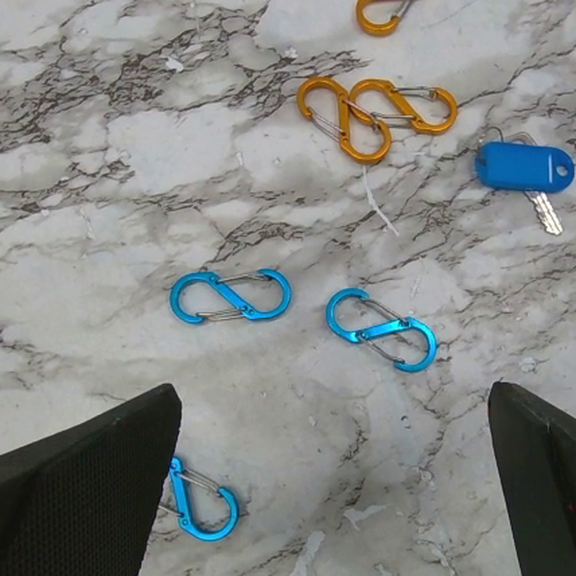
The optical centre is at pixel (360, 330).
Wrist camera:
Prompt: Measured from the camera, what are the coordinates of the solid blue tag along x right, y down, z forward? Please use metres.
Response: [0.077, -0.076, 0.244]

